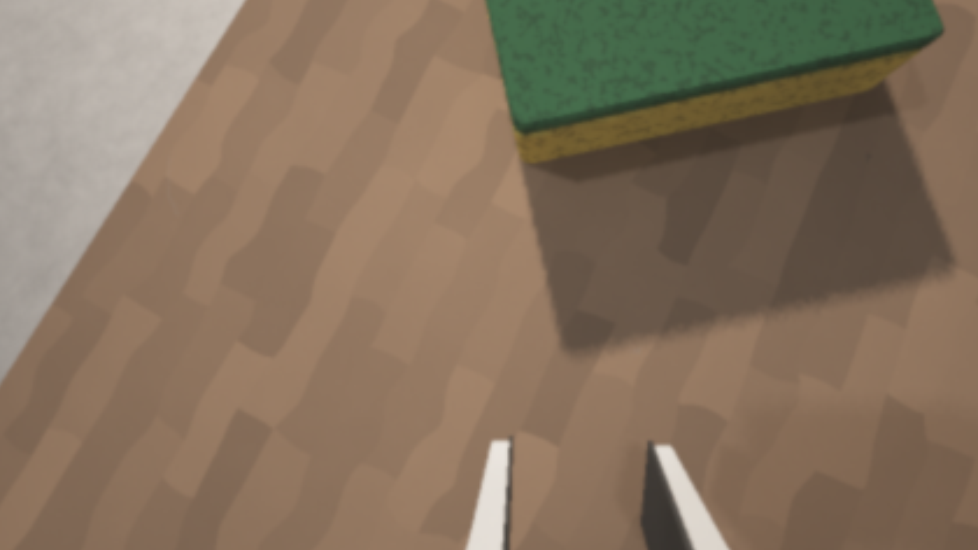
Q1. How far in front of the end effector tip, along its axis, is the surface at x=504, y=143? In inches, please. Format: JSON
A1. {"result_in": 3.3}

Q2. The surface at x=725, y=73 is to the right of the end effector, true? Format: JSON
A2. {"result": true}

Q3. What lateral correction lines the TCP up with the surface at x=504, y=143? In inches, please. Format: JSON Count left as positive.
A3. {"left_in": 0.6}

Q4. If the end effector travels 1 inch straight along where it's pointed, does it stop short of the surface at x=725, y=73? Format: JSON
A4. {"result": true}

